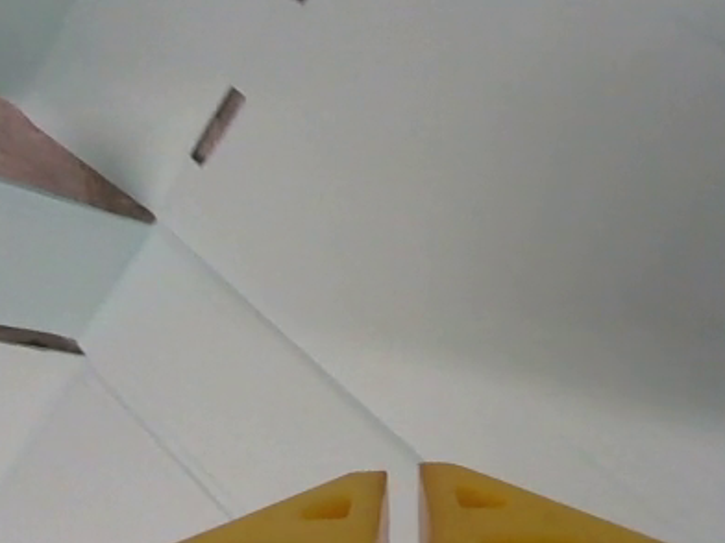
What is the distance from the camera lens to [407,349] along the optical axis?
0.16m

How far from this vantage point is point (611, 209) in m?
0.14

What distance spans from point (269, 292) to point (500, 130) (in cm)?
6.4

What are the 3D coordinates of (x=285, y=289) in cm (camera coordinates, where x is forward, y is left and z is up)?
(16.8, 1.8, -0.4)

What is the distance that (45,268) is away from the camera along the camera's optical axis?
17.1 centimetres

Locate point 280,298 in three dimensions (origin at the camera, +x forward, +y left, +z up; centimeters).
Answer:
(16.9, 1.9, -0.6)

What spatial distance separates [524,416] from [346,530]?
0.264ft

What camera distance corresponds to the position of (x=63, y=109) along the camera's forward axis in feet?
0.63

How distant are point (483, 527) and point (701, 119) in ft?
0.32

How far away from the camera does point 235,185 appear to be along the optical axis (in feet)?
0.57

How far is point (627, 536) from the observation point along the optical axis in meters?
0.07

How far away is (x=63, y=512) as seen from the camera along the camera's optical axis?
19.2 cm

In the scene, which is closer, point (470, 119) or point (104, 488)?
point (470, 119)

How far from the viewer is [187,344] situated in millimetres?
178

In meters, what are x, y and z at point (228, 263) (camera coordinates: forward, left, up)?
(0.174, 0.032, 0.002)

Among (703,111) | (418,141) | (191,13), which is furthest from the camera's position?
(191,13)

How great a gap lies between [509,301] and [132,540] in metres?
0.11

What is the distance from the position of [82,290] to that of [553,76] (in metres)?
0.12

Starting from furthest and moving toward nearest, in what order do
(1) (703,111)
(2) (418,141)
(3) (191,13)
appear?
1. (3) (191,13)
2. (2) (418,141)
3. (1) (703,111)

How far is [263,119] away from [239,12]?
0.03 meters

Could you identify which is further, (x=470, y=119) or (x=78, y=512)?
(x=78, y=512)

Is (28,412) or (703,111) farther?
(28,412)

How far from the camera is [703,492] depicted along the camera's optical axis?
0.443ft
